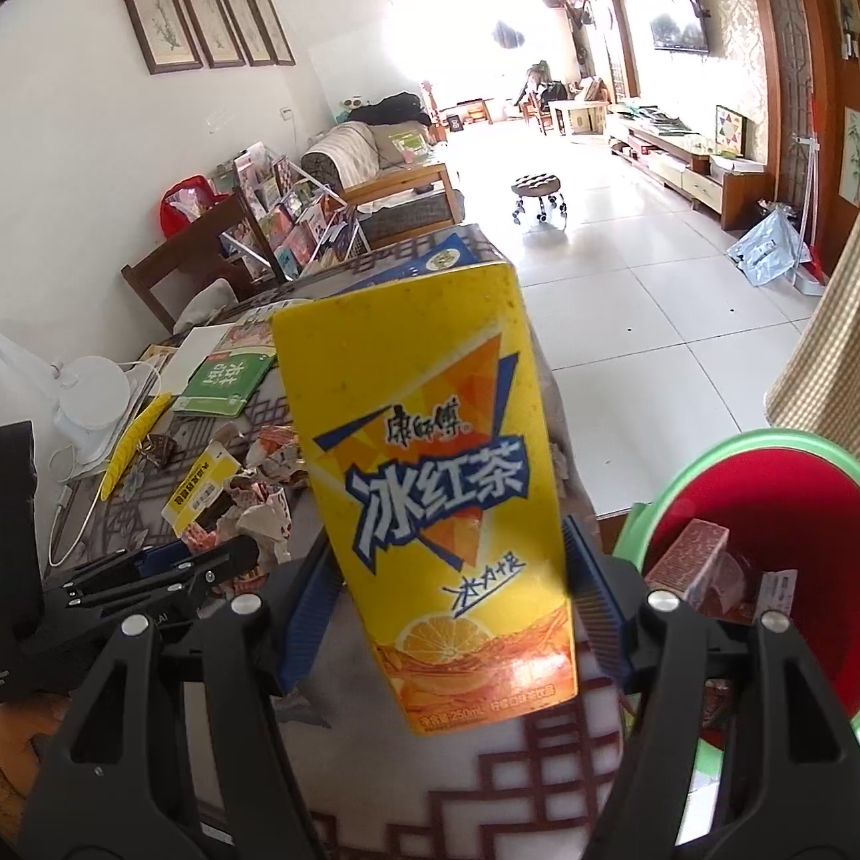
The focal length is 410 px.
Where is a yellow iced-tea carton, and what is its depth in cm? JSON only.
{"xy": [411, 383], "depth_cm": 8.5}
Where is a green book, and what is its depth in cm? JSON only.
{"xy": [230, 373], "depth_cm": 57.4}
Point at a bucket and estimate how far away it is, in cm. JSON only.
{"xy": [796, 503], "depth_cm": 24.9}
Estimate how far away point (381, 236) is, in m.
2.008
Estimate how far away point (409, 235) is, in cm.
203.0
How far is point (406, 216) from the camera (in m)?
1.969
